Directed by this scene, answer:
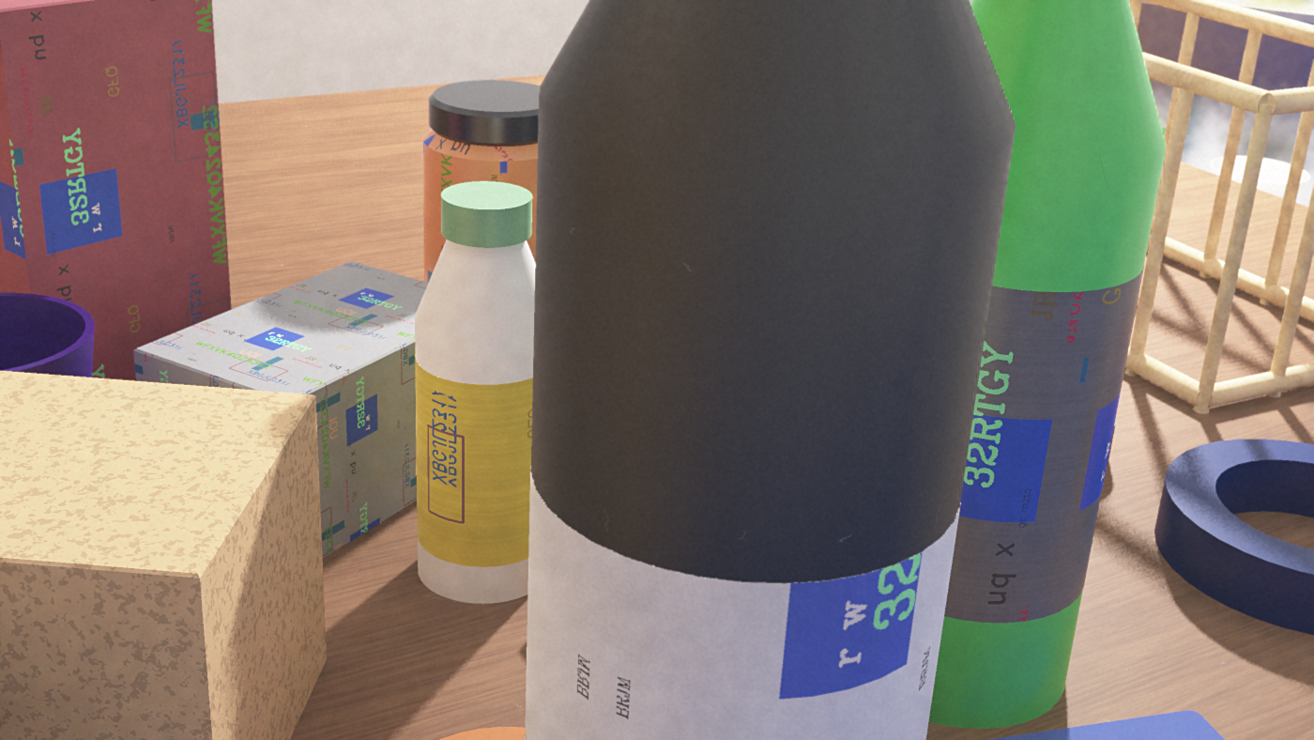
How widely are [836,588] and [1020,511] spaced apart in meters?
0.200

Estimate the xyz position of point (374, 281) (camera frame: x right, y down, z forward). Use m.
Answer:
(-0.116, -0.036, 0.646)

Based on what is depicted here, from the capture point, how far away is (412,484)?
0.615 metres

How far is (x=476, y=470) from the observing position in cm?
53.5

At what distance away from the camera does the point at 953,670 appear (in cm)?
49.7

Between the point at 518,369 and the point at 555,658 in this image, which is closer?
the point at 555,658

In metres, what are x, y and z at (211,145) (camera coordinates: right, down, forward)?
(-0.174, -0.088, 0.618)

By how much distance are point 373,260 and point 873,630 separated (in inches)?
24.02

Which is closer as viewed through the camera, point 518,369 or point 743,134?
point 743,134

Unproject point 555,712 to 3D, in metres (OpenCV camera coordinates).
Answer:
(-0.021, 0.069, 0.320)

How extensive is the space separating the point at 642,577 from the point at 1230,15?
0.691m

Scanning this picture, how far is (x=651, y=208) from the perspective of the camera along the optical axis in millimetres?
263

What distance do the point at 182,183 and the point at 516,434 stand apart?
18.4 cm

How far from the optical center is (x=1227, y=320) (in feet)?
2.354

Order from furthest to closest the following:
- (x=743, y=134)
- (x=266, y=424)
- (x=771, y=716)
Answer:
(x=266, y=424)
(x=771, y=716)
(x=743, y=134)

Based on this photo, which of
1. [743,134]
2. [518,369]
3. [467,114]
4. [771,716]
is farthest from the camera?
[467,114]

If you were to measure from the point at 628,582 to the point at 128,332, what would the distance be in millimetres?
383

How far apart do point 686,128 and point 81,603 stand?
0.221 metres

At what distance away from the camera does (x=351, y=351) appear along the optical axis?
580 mm

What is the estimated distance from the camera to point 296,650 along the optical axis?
48.0cm

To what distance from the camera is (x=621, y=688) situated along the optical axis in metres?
0.302

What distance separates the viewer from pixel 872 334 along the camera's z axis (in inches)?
10.57

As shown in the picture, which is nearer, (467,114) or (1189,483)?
(1189,483)
